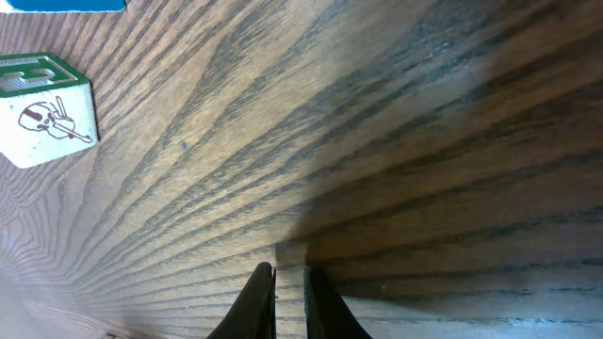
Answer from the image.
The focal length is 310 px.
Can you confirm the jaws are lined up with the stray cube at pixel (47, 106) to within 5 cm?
no
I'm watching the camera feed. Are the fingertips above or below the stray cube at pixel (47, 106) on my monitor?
In the camera image, the fingertips are below the stray cube at pixel (47, 106).
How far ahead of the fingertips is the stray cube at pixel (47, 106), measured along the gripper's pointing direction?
The gripper's remaining advance to be level with the stray cube at pixel (47, 106) is 1.4 in.
